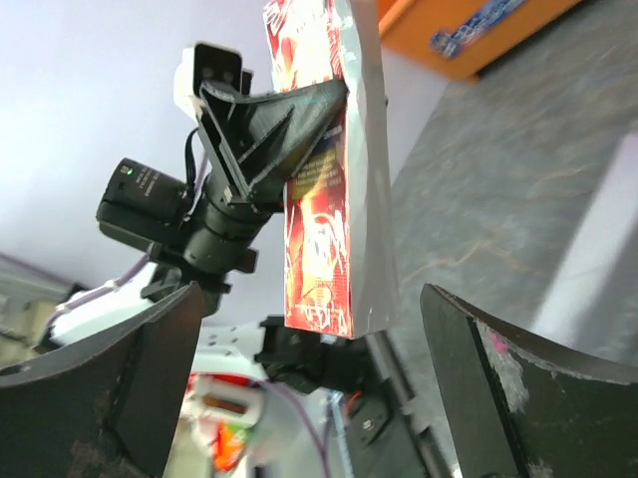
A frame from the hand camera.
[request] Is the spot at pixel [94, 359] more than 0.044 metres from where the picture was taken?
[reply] Yes
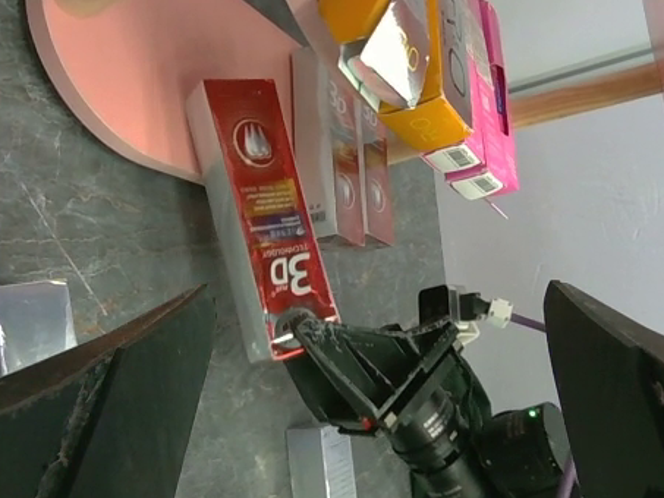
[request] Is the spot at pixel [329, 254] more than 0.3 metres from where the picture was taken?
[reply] Yes
